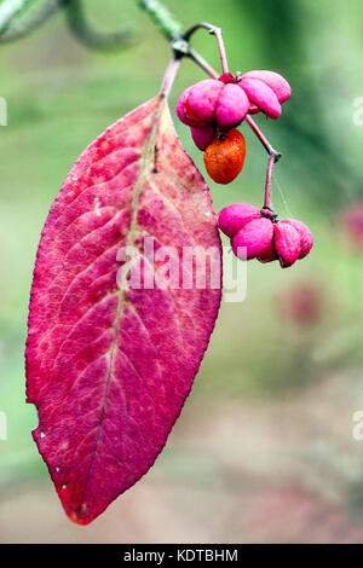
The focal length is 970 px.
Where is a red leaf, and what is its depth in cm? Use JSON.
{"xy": [110, 328], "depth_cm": 16.5}
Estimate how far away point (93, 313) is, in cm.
16.6
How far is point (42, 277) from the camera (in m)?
0.165
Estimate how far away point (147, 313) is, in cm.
16.5
